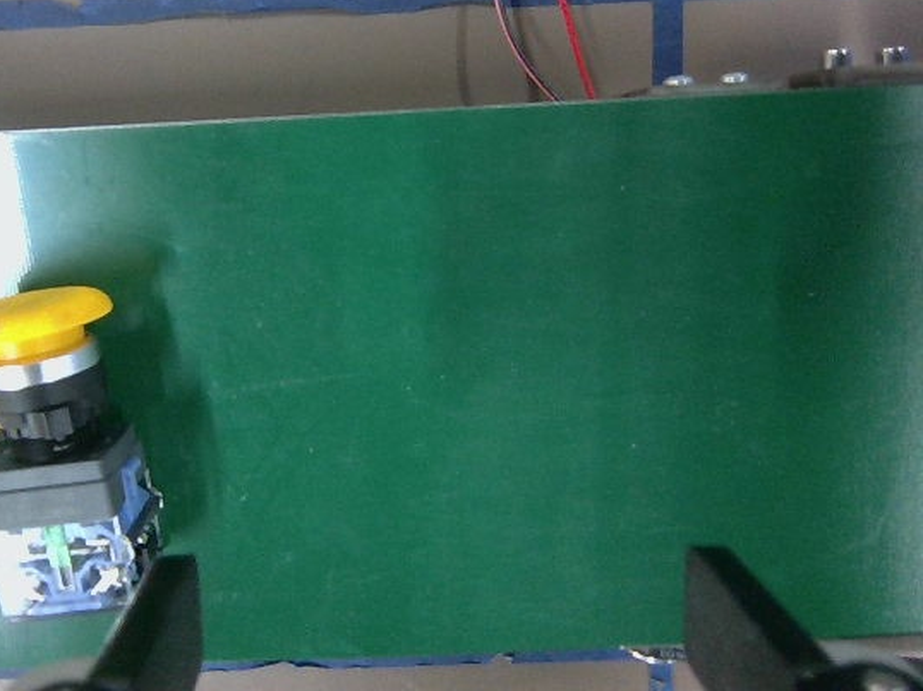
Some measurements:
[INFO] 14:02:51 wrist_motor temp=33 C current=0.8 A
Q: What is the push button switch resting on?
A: The flat board
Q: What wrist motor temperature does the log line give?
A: 33 C
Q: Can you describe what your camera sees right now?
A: A large green board fills most of the view, with a yellow-topped push button switch lying on its left side. Your dark gripper fingers show at the bottom edge, and blue tape runs along the surface around the board. At the top there are some thin wires and a few metal bolts.
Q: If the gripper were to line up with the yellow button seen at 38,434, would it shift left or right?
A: Left
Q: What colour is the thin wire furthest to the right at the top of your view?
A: The wire is red.
